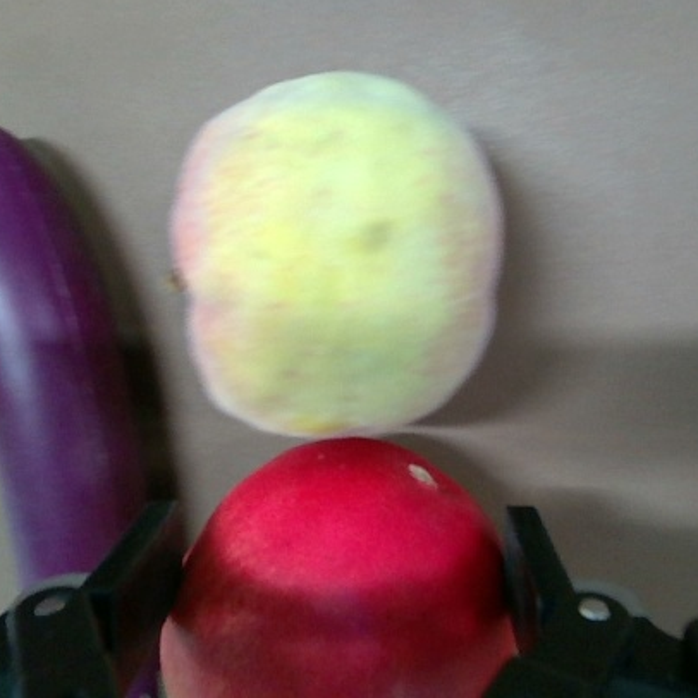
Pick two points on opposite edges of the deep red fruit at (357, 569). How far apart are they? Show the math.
Actual span: about 6.6 cm
Edge pixels: (186, 569), (501, 569)
Span in pixels = 501 - 186 = 315 px
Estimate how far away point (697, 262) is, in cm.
16.5
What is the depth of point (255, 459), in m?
0.203
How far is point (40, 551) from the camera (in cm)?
18.9
